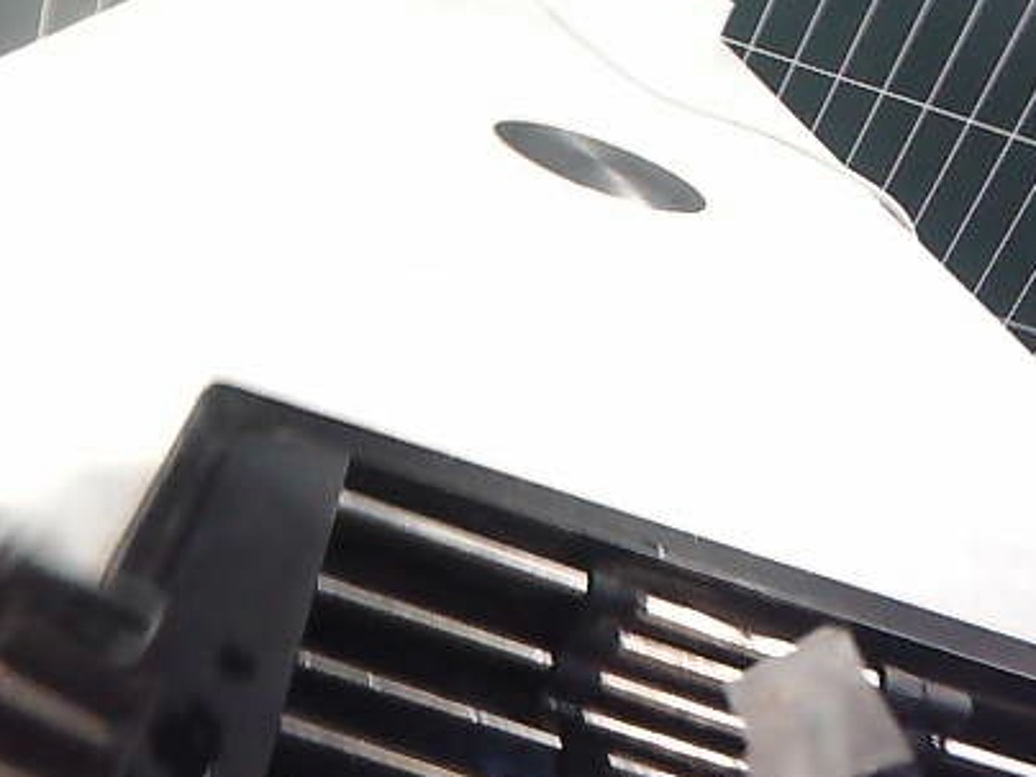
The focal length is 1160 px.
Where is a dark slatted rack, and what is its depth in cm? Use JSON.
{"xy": [621, 757], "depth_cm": 39.0}
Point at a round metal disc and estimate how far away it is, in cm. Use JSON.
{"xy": [596, 165], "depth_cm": 86.5}
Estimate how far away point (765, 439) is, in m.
0.51
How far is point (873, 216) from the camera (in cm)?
101.0
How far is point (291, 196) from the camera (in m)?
0.60
